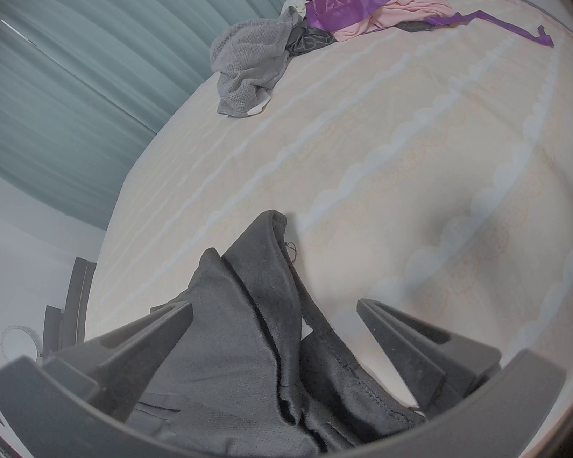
Would you say pixel (245, 261) or pixel (232, 203) is farther from the camera? Reply in plain English.
Answer:
Pixel (232, 203) is deeper.
Would you say pixel (417, 128) or pixel (366, 78) is farther from the camera? Reply in plain English.
Answer:
Pixel (366, 78) is deeper.
Would you say pixel (217, 340) or pixel (124, 141) is farther from the camera? Reply in plain English.
Answer:
Pixel (124, 141) is deeper.
